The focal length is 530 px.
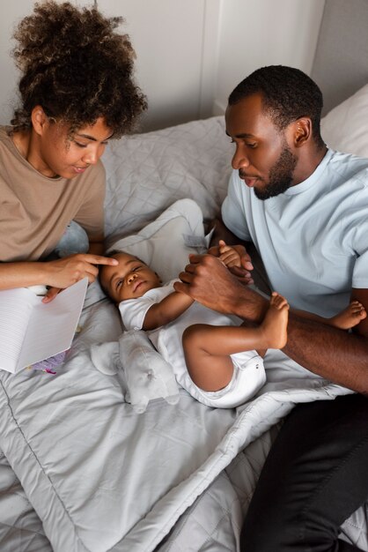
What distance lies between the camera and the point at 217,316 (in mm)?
1429

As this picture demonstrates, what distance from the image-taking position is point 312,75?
2.11 meters

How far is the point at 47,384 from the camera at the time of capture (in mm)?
1346

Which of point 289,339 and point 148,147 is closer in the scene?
point 289,339

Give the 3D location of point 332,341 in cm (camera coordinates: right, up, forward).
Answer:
(34, -15, 119)

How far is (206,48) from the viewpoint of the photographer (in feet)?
8.89

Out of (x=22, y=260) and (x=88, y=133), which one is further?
(x=22, y=260)

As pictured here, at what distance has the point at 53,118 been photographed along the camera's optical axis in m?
1.22

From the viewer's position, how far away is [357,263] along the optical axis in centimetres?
124

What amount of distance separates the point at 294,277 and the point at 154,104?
1.64 meters

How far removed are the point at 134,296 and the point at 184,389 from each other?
0.32 meters

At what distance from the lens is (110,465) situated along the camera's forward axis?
1.19 metres

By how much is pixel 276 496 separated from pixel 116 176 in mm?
1269

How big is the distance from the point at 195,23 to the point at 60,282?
1768 mm

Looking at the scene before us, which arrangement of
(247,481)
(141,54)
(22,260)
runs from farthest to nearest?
(141,54)
(22,260)
(247,481)

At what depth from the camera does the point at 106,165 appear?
1993mm

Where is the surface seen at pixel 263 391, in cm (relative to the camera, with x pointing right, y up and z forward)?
(20, -29, 134)

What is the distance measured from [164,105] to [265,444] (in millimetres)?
2020

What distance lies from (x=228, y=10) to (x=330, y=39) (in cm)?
81

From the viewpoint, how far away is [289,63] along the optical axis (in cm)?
231

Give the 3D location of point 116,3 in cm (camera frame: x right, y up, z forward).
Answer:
(-30, 122, 236)

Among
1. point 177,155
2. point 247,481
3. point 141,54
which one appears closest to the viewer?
point 247,481

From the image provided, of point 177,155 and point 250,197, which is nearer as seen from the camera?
point 250,197
